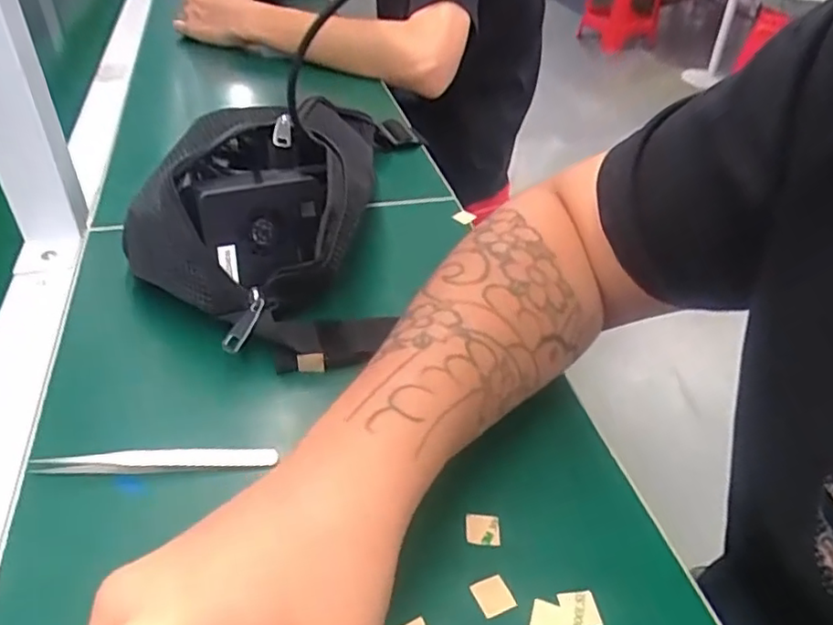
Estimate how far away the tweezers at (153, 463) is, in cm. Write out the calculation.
Edges: (28, 466), (279, 457)
Physical size parallel to the image plane ~ 12.5 cm
Size in pixels = sqrt((279 - 28)**2 + (466 - 457)**2) = 251 px
Focal length ~ 620 px
Depth = focal length * physical size / size in pixels = 620 * 12.5 / 251 = 30.9 cm
